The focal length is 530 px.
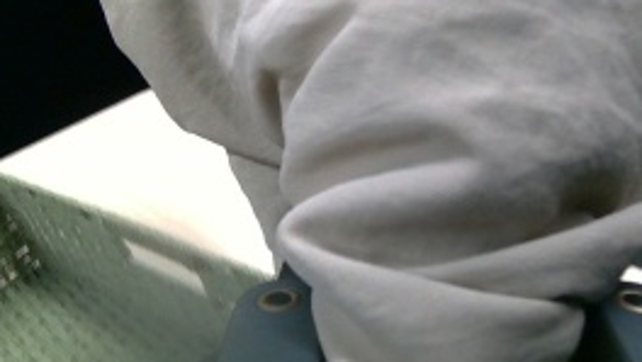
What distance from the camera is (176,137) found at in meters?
0.705

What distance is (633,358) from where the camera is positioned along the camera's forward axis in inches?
2.35

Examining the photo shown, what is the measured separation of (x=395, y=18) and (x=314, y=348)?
4.2 centimetres

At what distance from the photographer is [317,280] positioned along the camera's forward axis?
0.224 feet

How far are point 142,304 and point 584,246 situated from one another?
0.466m

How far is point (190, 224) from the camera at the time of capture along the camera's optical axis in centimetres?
55.8

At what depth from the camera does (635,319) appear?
6.7 cm

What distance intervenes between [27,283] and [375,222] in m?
0.536

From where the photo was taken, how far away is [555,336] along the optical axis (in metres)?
0.064

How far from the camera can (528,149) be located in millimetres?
60

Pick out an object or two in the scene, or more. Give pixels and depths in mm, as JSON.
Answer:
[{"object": "cloth", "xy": [436, 173], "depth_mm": 62}]

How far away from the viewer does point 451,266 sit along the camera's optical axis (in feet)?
0.208

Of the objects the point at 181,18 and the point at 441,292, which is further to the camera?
the point at 181,18

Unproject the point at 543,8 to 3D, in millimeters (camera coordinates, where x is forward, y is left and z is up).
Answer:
(62, -27, 21)

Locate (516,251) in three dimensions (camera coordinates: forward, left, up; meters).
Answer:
(0.063, -0.024, -0.009)

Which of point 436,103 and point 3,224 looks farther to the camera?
point 3,224

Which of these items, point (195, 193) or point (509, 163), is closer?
point (509, 163)
